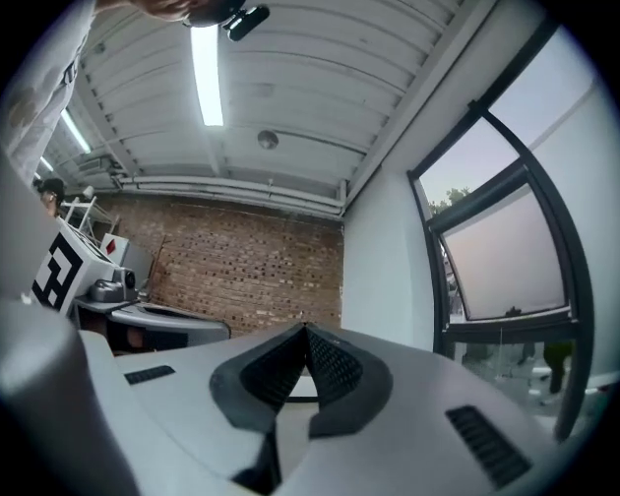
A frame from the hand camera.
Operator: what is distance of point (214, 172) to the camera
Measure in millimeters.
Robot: about 1628 mm
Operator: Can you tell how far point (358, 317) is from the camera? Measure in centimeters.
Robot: about 138.2 cm
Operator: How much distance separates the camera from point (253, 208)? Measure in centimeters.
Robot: about 201.2 cm
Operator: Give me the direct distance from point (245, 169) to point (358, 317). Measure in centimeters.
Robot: about 231.2 cm
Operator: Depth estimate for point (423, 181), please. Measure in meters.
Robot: about 1.218 m
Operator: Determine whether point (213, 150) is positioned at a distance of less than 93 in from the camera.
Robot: yes
